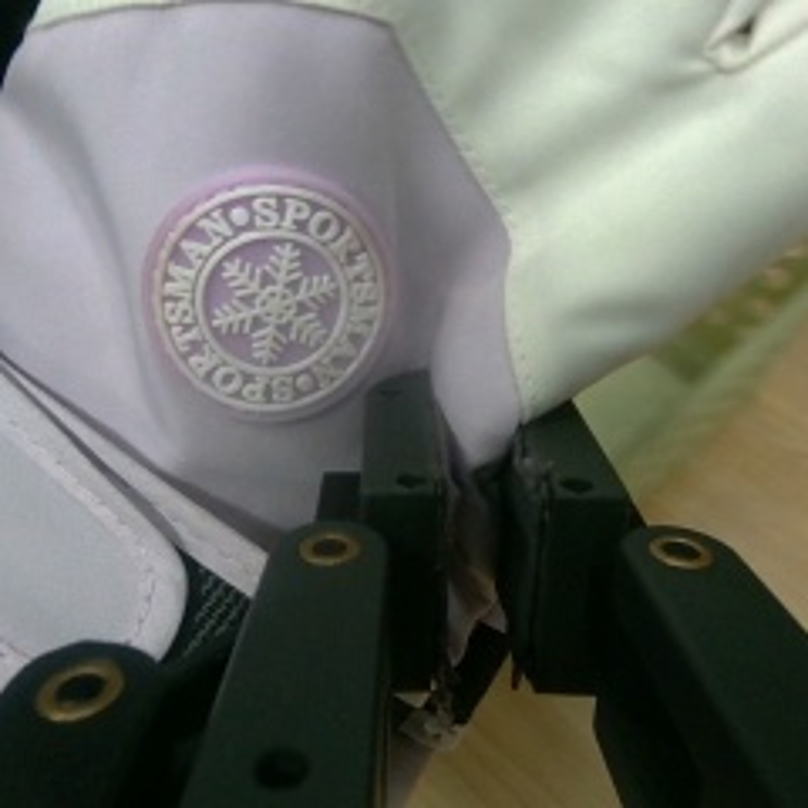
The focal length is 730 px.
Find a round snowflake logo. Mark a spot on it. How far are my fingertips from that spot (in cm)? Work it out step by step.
Where the fingertips would meet: at (446, 459), depth: about 11.2 cm
Round snowflake logo: at (264, 274), depth: about 9.0 cm
Forward = object depth - fingertip depth = 9.0 - 11.2 = -2.2 cm
Right of the fingertips: about -2.4 cm
Down from the fingertips: about -2.4 cm
Total distance = sqrt(forward^2 + right^2 + down^2) = sqrt((-2.2)^2 + (-2.4)^2 + (-2.4)^2) = 4.0 cm
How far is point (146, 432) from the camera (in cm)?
9.3
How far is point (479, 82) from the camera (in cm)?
8.9
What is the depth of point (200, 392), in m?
0.092
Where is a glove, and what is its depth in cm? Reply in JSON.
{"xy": [304, 200], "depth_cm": 8.8}
